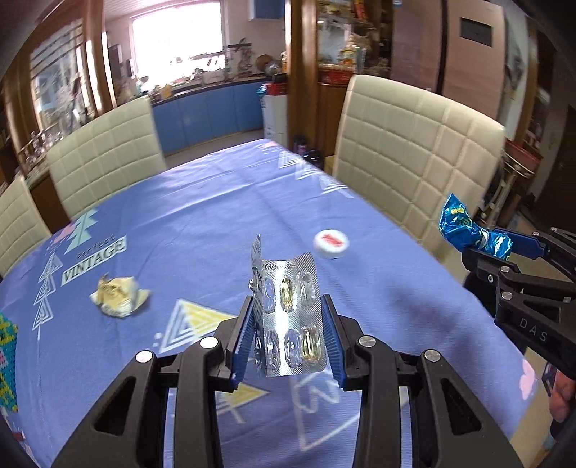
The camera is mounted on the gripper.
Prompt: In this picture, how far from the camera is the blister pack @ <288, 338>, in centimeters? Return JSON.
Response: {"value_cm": 11.7}

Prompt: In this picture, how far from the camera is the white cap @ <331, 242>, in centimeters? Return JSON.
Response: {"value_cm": 26.9}

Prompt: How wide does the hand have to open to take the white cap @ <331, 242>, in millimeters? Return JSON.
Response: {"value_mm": 41}

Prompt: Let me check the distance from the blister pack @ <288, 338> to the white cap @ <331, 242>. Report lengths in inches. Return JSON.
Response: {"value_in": 6.7}

